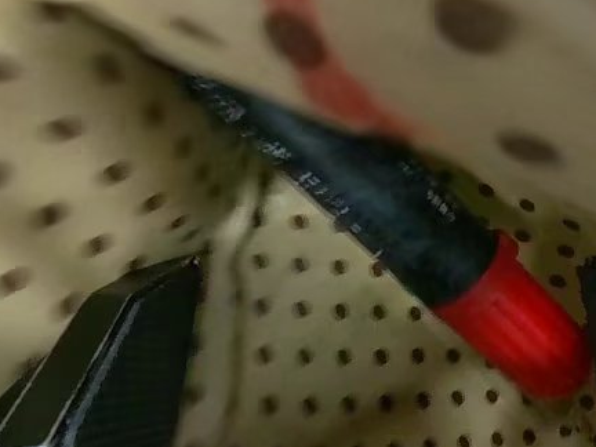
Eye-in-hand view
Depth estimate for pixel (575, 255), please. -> It's 109 mm away.
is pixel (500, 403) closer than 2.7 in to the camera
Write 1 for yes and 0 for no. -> 0
